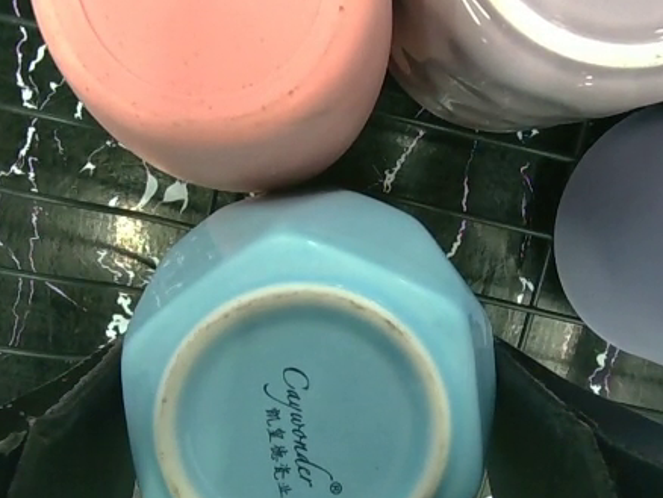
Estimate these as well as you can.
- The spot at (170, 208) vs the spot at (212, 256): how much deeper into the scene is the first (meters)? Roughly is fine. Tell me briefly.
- Approximately 0.12 metres.
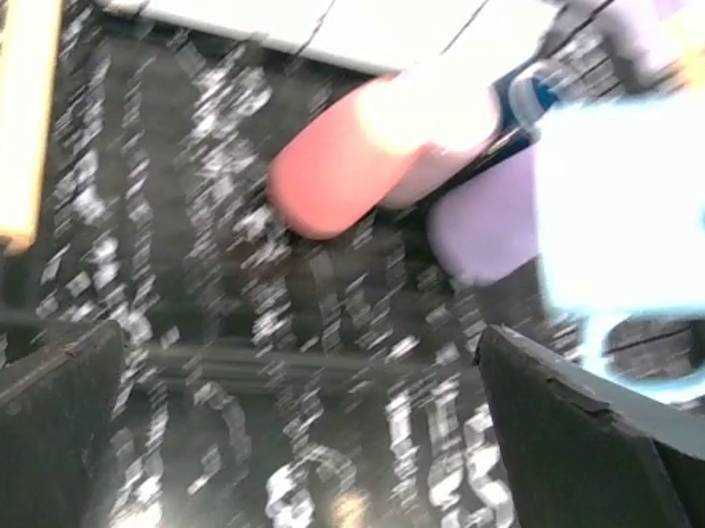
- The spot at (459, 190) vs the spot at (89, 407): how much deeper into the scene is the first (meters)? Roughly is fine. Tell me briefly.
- Approximately 0.38 metres.
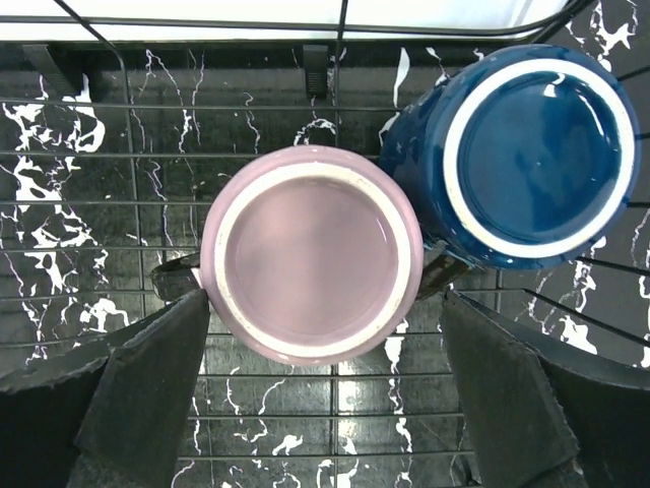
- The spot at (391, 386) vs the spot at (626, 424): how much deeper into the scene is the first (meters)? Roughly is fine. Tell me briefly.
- Approximately 0.21 metres.
